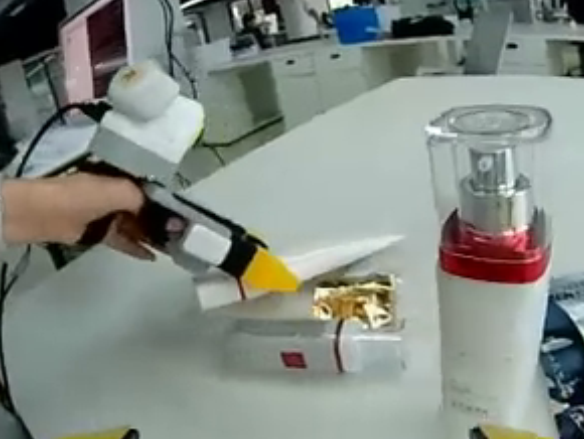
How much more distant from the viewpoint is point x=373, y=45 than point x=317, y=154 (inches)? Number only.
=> 71.7
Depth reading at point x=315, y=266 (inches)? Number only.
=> 13.1
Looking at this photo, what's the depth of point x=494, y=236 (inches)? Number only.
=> 4.8
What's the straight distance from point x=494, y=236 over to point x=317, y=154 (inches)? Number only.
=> 22.4
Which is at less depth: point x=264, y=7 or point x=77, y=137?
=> point x=77, y=137
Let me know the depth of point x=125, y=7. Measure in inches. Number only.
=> 23.6
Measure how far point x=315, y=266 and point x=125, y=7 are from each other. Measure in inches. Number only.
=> 21.7
